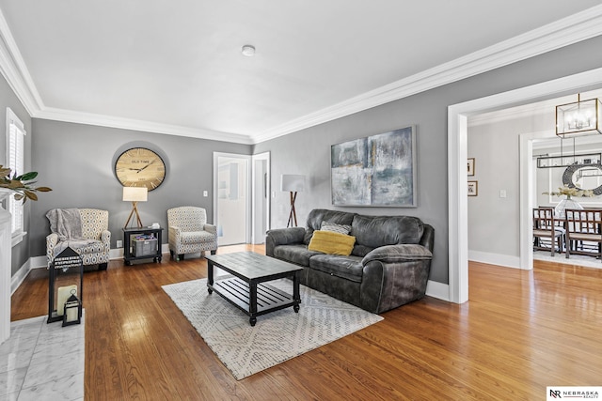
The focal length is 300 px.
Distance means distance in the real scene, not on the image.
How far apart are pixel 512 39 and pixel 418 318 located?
8.68 feet

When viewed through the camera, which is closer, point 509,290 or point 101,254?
point 509,290

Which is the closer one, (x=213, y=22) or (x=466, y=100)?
(x=213, y=22)

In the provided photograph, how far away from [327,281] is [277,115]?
3.00 metres

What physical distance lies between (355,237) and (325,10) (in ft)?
8.44

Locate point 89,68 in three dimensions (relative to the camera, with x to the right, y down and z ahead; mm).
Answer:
(-2252, -1414, 3146)

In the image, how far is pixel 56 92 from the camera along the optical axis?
3.89m

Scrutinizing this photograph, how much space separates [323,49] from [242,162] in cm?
459

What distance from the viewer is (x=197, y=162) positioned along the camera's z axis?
20.0ft

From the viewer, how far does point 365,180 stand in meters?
4.14

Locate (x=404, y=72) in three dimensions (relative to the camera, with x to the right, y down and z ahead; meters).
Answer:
(1.17, -1.44, 3.33)

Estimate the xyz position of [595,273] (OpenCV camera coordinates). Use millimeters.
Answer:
(4185, 1041, 4188)

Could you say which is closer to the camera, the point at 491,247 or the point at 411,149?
the point at 411,149

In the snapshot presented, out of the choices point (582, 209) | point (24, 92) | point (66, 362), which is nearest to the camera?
point (66, 362)

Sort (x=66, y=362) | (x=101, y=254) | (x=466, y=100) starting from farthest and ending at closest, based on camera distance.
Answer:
1. (x=101, y=254)
2. (x=466, y=100)
3. (x=66, y=362)

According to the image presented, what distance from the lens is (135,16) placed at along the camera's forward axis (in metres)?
2.26

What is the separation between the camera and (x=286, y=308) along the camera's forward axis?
296 centimetres

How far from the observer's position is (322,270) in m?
3.38

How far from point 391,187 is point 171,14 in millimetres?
2923

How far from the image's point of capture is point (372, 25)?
2.43m

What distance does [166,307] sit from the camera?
3021 millimetres

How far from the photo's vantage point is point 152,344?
7.47 ft

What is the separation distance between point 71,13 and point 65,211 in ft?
11.4
